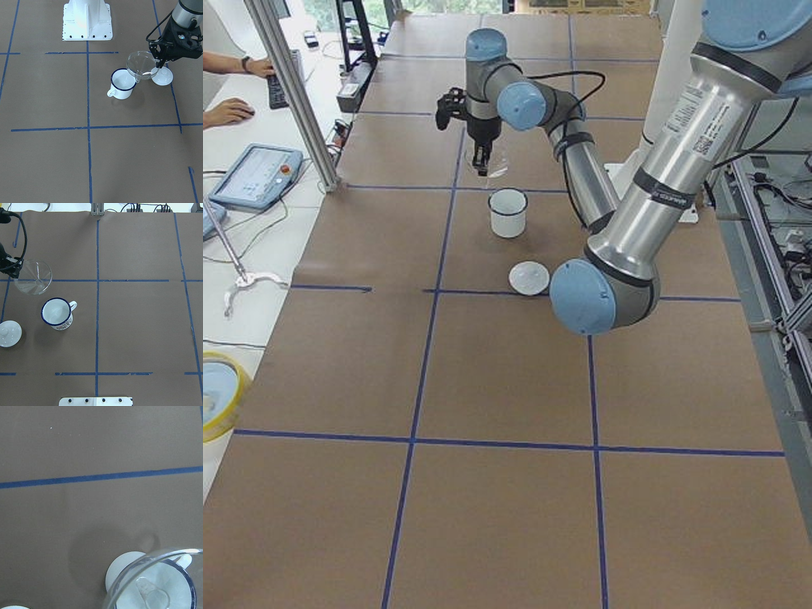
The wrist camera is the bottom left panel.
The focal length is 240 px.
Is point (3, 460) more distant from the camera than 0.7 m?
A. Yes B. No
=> B
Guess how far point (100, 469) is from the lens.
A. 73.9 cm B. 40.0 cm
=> B
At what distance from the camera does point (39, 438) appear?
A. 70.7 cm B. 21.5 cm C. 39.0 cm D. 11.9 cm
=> C
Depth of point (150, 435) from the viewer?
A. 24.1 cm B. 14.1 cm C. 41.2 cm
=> C
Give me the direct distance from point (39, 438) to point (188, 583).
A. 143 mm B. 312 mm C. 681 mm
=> B
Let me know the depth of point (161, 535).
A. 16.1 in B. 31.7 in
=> A
